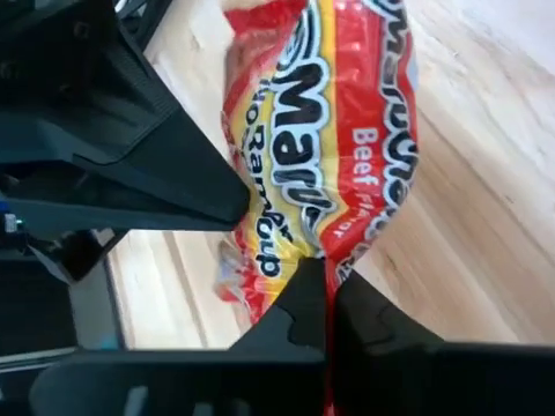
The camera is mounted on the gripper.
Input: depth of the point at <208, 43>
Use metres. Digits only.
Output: 0.400
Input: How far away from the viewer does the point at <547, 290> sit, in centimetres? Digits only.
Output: 16.9
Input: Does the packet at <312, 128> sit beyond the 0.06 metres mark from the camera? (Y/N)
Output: Y.
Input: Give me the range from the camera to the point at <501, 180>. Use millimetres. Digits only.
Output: 188
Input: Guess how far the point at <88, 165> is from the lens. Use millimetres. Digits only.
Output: 117
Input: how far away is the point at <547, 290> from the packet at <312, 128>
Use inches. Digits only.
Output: 6.0
